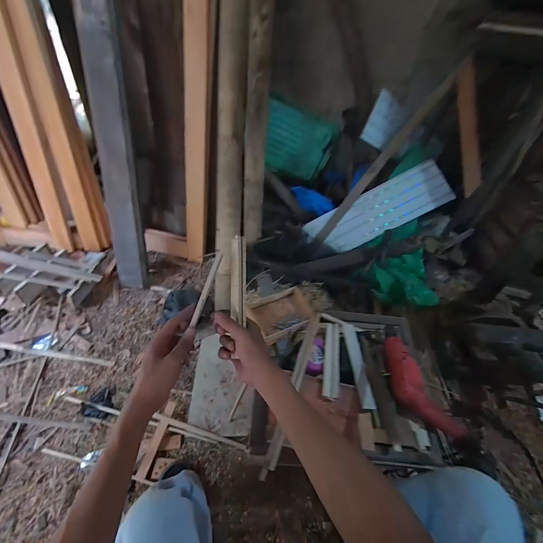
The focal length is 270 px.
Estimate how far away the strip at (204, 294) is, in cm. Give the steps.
Edge pixels: (220, 252), (192, 328)
Physical size ≈ 13.3 cm
Apparent size = sqrt((220 - 192)^2 + (328 - 252)^2) = 81 px
Depth = focal length * physical size / apparent size = 270 * 13.3 / 81 = 44.3 cm
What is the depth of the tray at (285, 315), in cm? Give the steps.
Edge pixels: (247, 320), (301, 289)
Physical size ≈ 16.6 cm
Apparent size = sqrt((301 - 247)^2 + (320 - 289)^2) = 62 px
Depth = focal length * physical size / apparent size = 270 * 16.6 / 62 = 72.3 cm
